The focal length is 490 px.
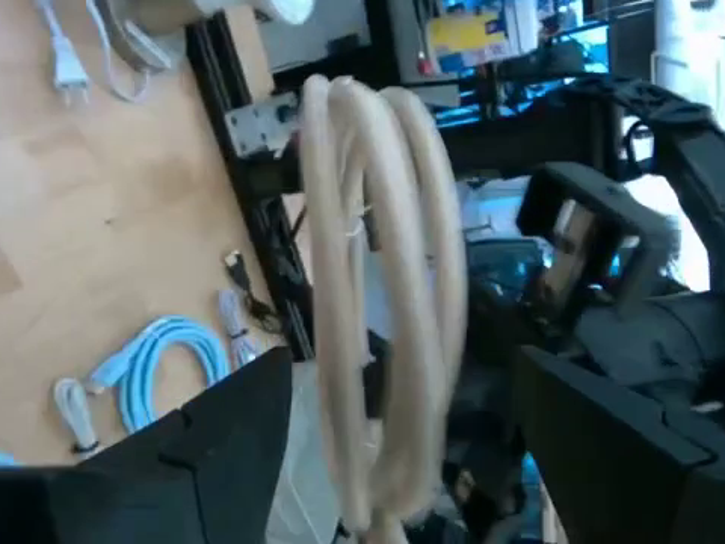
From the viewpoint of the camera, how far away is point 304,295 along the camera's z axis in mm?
646

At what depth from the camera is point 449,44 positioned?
1.023m

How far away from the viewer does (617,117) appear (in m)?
0.422

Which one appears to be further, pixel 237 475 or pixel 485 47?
pixel 485 47

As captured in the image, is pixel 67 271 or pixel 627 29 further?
pixel 627 29

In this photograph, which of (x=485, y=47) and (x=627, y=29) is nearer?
(x=485, y=47)

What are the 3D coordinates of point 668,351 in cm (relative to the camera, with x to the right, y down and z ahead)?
(12.7, 3.3, 20.4)

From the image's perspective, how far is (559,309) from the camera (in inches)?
7.01

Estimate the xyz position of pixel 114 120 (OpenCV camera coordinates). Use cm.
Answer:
(-22.0, -13.4, 42.7)

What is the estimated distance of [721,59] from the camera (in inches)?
116.98

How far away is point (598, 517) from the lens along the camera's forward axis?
2.99 inches

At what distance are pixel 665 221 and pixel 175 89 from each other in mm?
492

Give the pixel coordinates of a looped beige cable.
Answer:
(375, 287)

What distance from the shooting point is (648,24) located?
3253 millimetres

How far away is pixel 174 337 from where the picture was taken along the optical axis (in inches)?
17.75

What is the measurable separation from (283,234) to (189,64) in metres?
0.225

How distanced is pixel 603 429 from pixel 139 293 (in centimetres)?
43.3

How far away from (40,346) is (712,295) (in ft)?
1.373
